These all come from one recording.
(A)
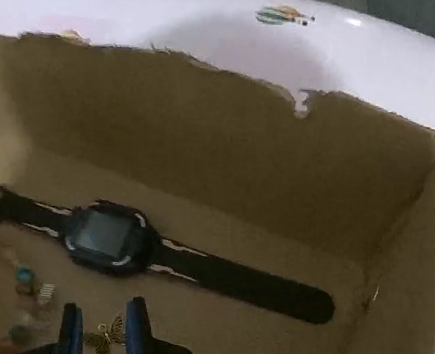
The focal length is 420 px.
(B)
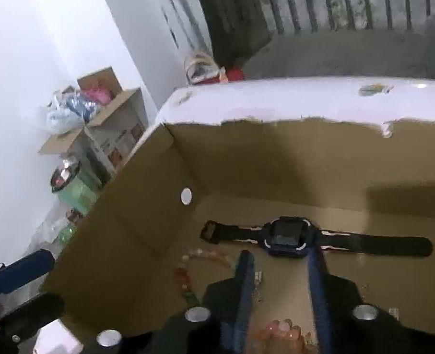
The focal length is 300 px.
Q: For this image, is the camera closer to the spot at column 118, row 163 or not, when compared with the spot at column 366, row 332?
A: no
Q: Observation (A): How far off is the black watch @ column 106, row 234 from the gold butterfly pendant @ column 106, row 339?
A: Somewhere around 2.3 inches.
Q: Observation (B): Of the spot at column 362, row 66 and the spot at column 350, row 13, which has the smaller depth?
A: the spot at column 362, row 66
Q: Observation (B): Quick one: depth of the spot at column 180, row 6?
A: About 47.4 inches.
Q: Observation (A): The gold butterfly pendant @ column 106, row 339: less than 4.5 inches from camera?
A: no
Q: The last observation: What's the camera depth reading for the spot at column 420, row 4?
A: Somewhere near 55.0 inches.
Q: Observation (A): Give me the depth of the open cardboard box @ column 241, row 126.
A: Approximately 7.5 inches.
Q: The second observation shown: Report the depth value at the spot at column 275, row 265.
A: Looks like 10.4 inches.
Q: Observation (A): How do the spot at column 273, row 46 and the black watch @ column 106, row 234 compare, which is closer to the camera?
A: The black watch @ column 106, row 234, by the look of it.
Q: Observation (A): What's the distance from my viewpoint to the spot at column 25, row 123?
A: 10.2 inches or so.
